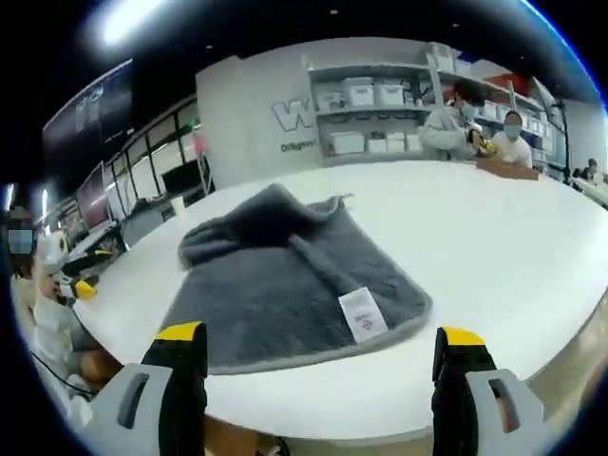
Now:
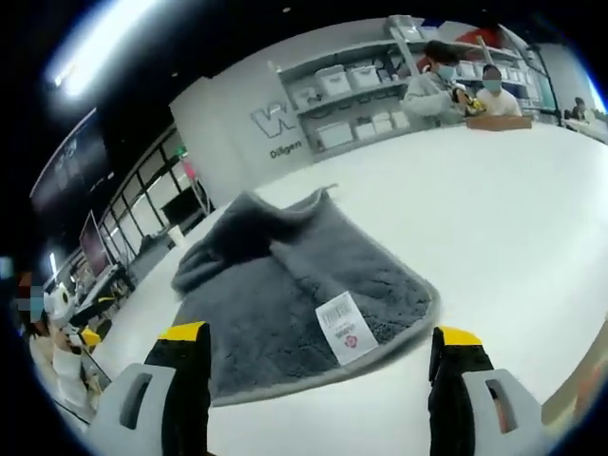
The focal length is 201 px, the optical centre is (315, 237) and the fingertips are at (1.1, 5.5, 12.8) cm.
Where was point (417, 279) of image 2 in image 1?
[417, 287]
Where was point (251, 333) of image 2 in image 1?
[271, 311]
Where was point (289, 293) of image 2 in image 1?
[309, 281]
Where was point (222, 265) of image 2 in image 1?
[236, 246]
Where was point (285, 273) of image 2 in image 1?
[305, 264]
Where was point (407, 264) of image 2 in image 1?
[408, 275]
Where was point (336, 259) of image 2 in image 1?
[352, 261]
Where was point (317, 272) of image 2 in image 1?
[337, 268]
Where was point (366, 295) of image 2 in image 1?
[377, 293]
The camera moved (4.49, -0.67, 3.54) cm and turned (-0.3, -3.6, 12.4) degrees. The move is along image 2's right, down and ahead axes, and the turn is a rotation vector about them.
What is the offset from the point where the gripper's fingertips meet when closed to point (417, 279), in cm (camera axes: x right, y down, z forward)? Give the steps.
Match in image 1: (417, 287)
Lens distortion: too large to triangulate
Depth ≈ 14.8 cm
Right of the camera ≈ 8.4 cm
Down from the camera ≈ 3.5 cm
From the fingertips = (right, down, depth) - fingertips = (8.4, 3.5, 14.8) - (1.1, 5.5, 12.8) = (7.3, -2.0, 2.0) cm
Between the fingers? no
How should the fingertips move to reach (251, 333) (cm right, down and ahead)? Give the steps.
Match in image 1: (271, 311)
Lens distortion: too large to triangulate
Depth ≈ 16.4 cm
Right of the camera ≈ -6.0 cm
Down from the camera ≈ 9.0 cm
From the fingertips = (right, down, depth) - fingertips = (-6.0, 9.0, 16.4) - (1.1, 5.5, 12.8) = (-7.1, 3.5, 3.6) cm
Between the fingers? no
